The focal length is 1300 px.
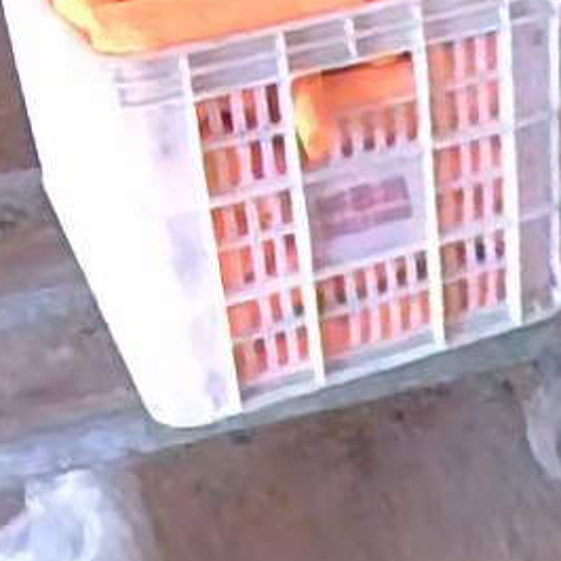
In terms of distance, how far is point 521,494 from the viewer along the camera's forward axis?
4.251 ft

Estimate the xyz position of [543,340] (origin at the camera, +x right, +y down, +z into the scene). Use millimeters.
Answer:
(204, 46, 1008)

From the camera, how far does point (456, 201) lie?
0.919 meters

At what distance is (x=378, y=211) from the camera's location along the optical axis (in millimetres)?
903

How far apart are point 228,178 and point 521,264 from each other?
24.1 cm

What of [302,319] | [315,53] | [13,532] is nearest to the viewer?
[315,53]

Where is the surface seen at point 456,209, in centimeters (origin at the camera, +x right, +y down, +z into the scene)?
(12.6, -5.1, 92.2)

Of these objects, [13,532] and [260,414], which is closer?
[260,414]

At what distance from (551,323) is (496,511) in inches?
14.28

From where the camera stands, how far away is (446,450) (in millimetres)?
1304

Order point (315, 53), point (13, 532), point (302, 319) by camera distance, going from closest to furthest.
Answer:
point (315, 53), point (302, 319), point (13, 532)

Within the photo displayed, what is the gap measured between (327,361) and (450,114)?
0.654 ft

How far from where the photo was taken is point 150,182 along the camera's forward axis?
831mm

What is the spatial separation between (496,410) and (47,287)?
0.460 m

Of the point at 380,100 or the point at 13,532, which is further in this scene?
the point at 13,532

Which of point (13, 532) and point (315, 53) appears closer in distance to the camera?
point (315, 53)

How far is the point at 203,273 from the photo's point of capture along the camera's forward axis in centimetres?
87.8

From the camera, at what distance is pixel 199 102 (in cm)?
82.5

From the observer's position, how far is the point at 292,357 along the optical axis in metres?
0.940

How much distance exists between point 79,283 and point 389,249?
0.363 metres

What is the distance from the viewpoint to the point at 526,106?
90.0cm

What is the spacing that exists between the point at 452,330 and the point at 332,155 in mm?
182

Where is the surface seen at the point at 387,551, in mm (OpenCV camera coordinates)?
(103, 261, 1275)
